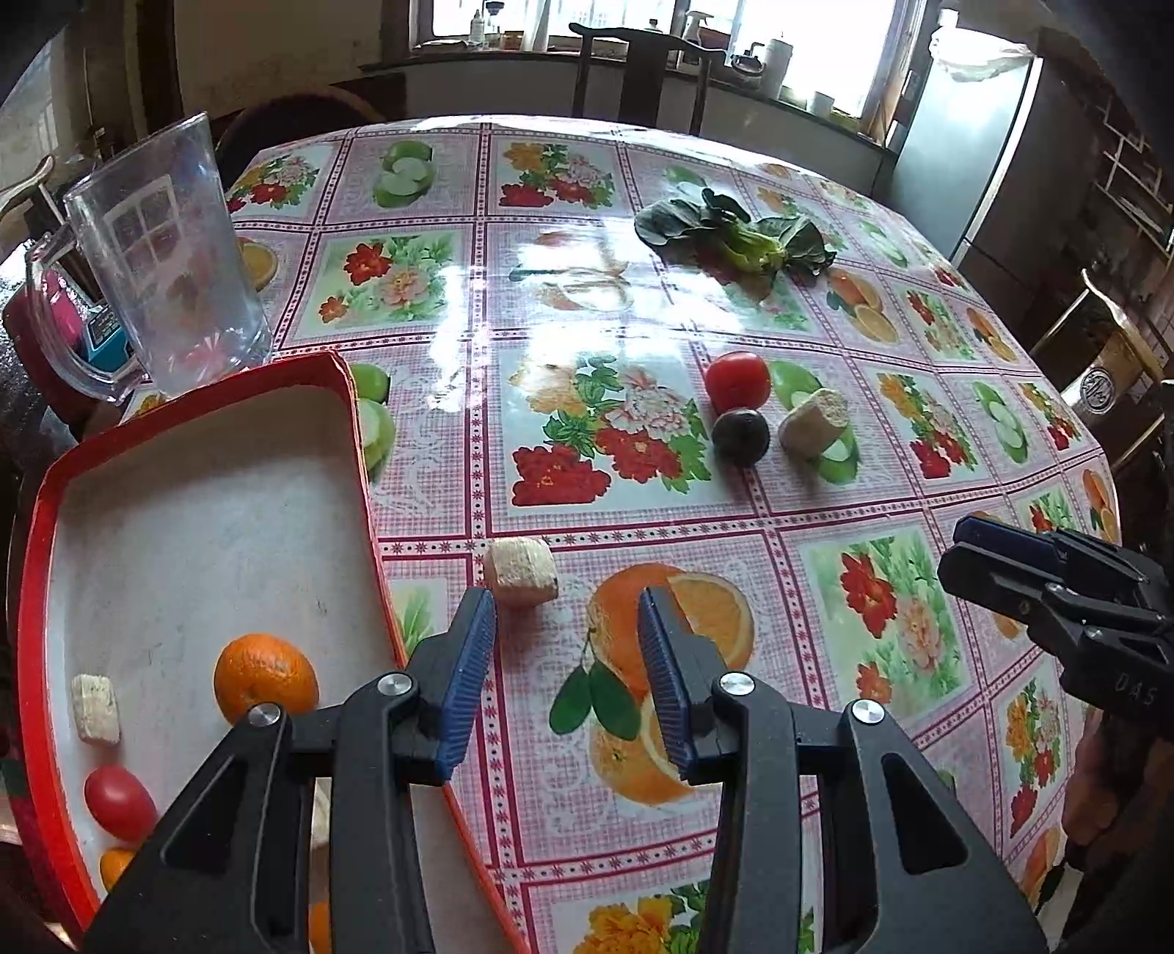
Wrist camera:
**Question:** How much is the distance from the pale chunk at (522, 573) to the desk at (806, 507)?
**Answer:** 140 millimetres

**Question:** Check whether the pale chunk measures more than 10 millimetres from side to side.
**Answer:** yes

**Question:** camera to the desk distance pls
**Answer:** 194 millimetres

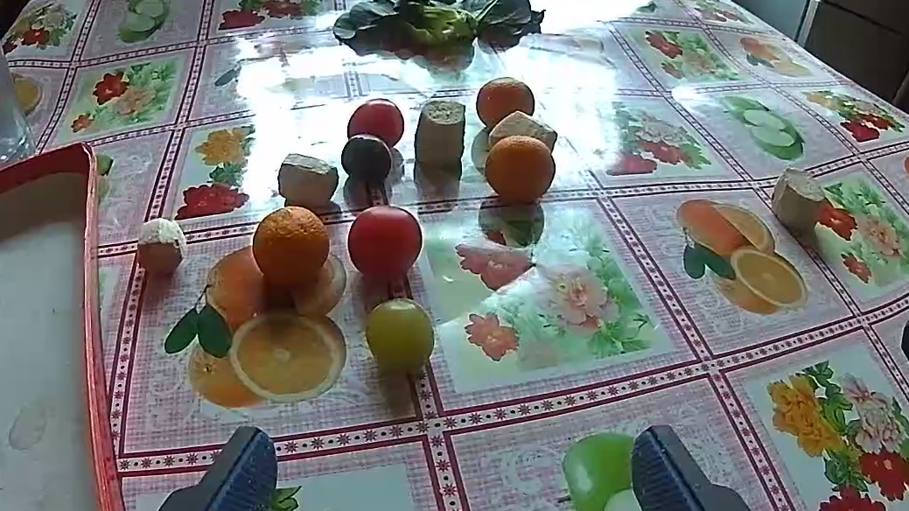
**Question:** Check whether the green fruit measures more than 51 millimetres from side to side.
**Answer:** no

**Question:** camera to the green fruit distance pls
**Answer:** 195 millimetres

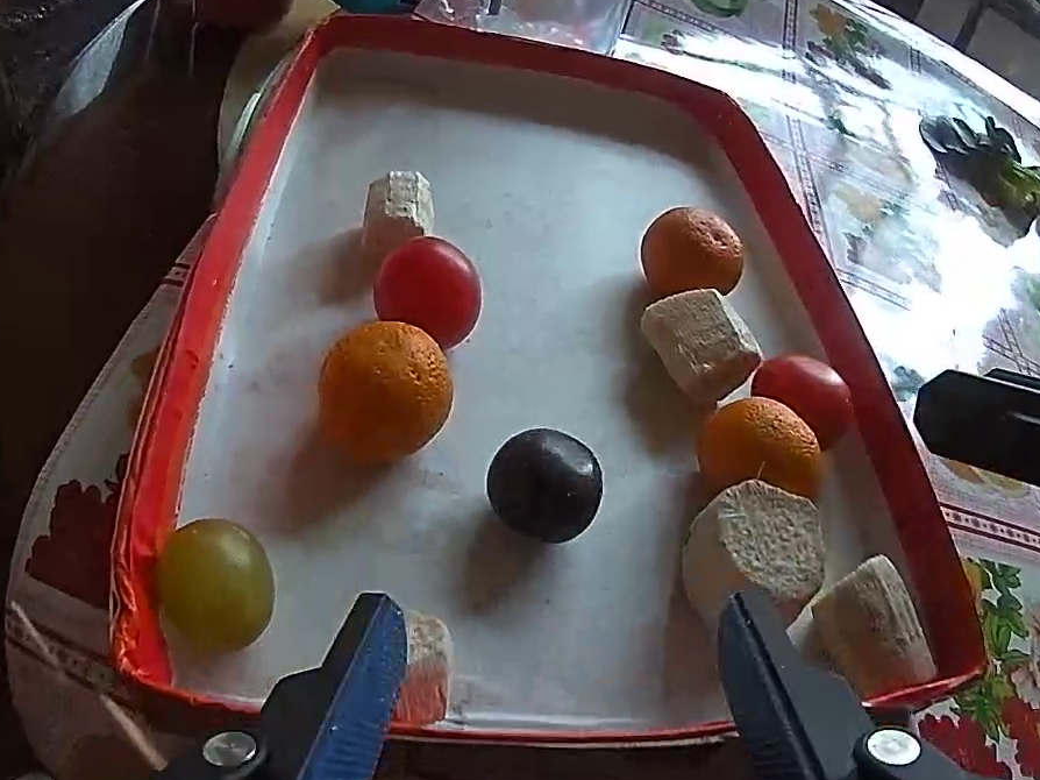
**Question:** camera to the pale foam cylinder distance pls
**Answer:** 211 millimetres

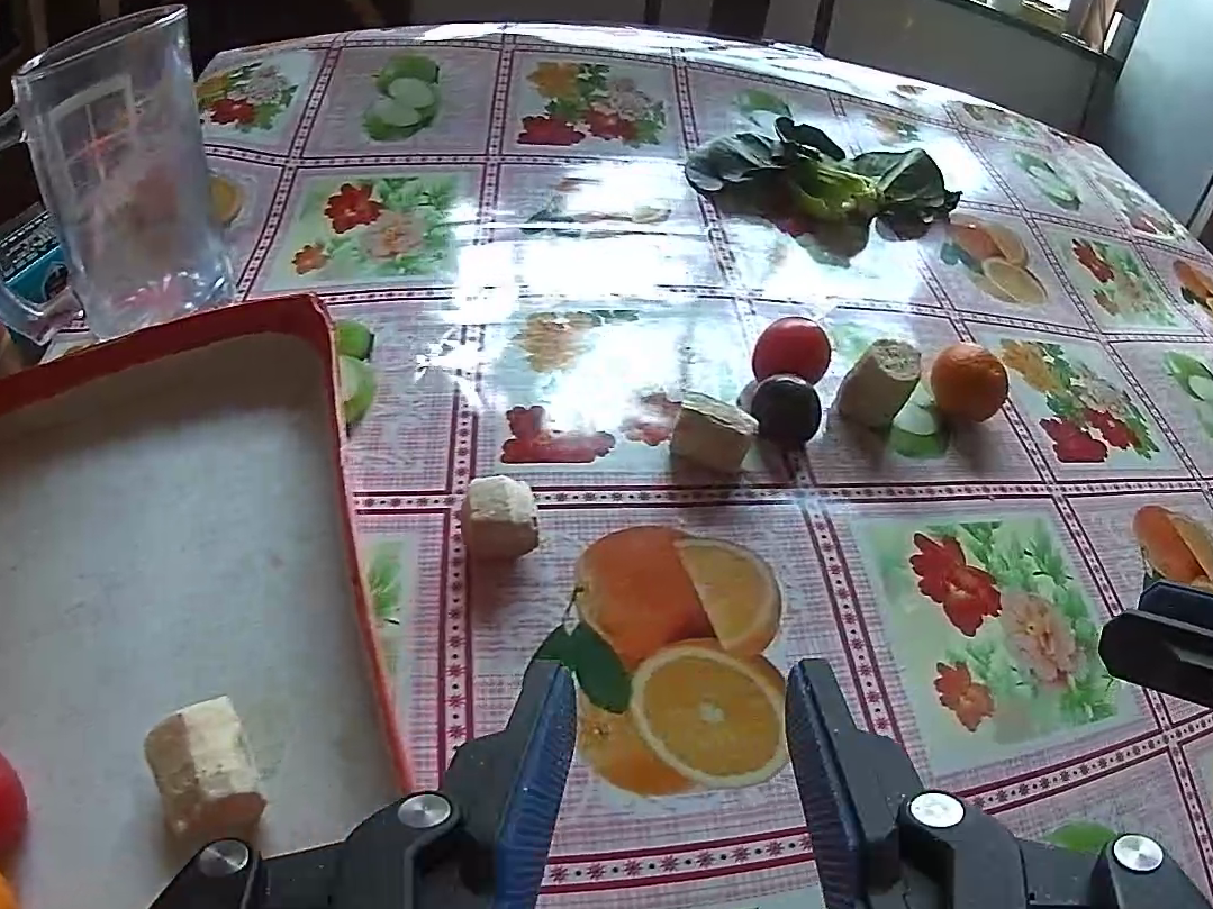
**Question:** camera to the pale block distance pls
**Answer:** 236 millimetres

